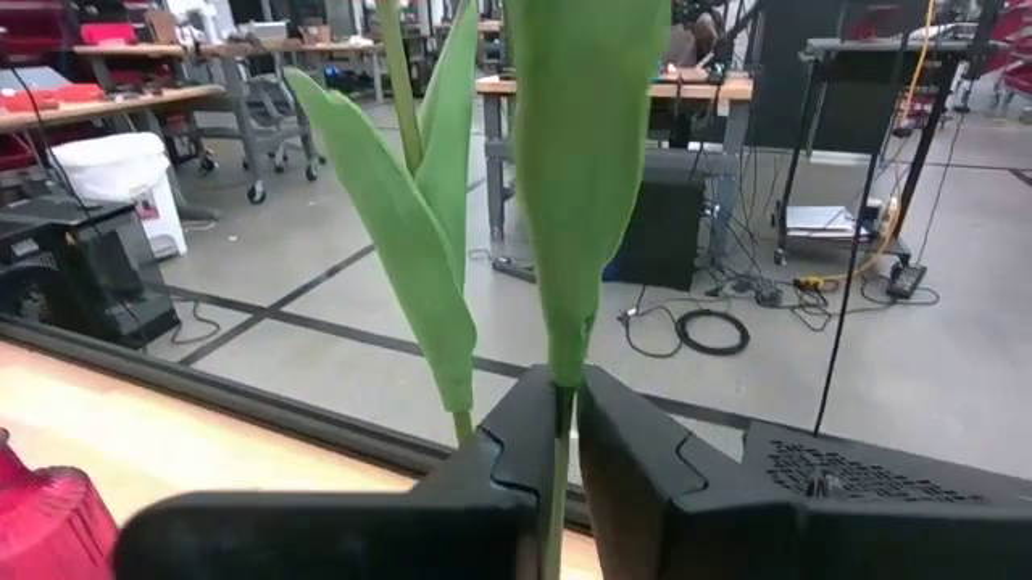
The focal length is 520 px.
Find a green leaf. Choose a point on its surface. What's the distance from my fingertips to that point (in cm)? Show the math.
Where the fingertips would meet: pixel (570, 381), depth ≈ 10.9 cm
Green leaf: pixel (407, 234), depth ≈ 12.3 cm
Forward = object depth - fingertip depth = 12.3 - 10.9 = 1.4 cm
Right of the fingertips ≈ -3.7 cm
Down from the fingertips ≈ -3.2 cm
Distance = sqrt(forward^2 + right^2 + down^2) = sqrt(1.4^2 + (-3.7)^2 + (-3.2)^2) = 5.1 cm
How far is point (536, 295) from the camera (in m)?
2.342
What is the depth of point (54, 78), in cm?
270.1
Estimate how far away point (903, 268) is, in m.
2.347
